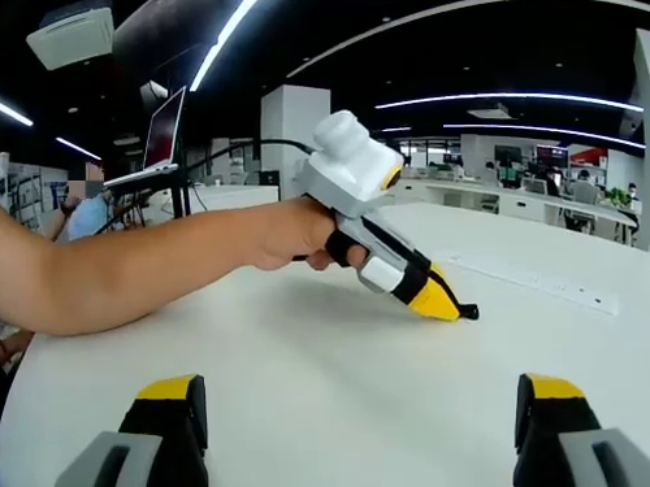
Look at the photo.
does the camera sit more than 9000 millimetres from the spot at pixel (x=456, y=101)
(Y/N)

N.

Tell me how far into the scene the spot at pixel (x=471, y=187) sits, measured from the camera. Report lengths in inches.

89.0

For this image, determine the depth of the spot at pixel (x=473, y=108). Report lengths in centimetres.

452.4

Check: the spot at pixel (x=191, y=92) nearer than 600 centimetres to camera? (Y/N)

Y.

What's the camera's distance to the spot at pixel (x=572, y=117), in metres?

3.288

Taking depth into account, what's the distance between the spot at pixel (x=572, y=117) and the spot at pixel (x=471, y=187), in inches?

159.2

